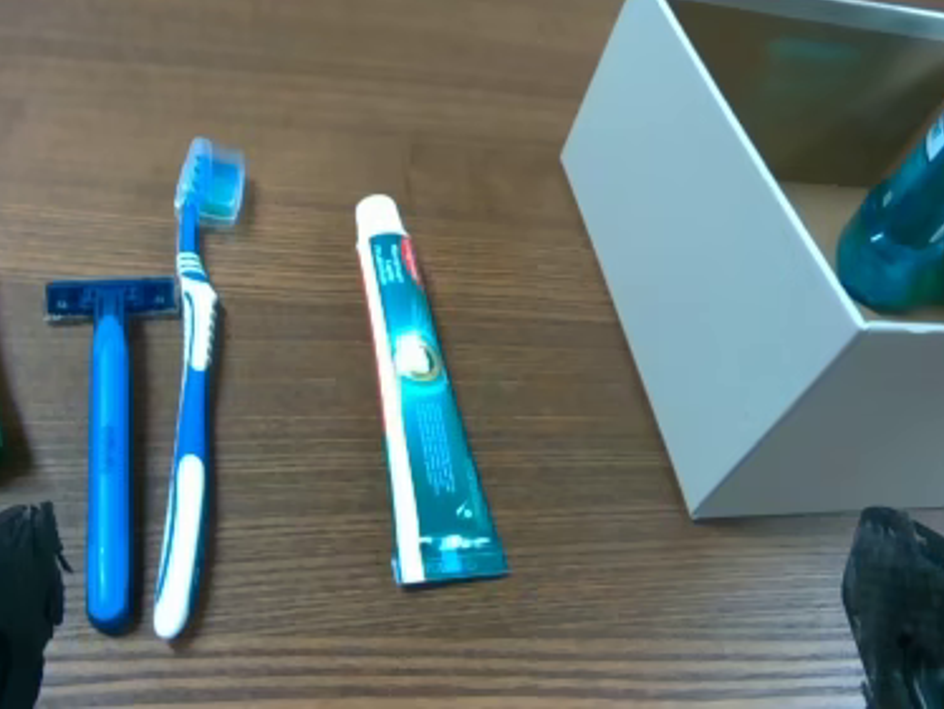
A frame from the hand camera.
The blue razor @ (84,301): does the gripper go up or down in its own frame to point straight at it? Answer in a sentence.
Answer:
To aim directly at the blue razor @ (84,301), the end effector must shift, in its own frame, down.
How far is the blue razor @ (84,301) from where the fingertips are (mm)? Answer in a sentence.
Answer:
The distance from the fingertips to the blue razor @ (84,301) is 212 millimeters.
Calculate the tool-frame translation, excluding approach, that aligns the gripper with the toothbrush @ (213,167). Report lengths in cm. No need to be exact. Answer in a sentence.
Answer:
Aligning the claw with the toothbrush @ (213,167) in gripper coordinates takes 10 centimeters to the left and 4 centimeters down.
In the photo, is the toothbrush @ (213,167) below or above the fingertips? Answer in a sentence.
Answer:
The toothbrush @ (213,167) appears above the fingertips in the photo.
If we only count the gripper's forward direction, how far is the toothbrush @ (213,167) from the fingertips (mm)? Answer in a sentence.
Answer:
Along the gripper's pointing direction, the toothbrush @ (213,167) lies ahead of the fingertips by 234 millimeters.
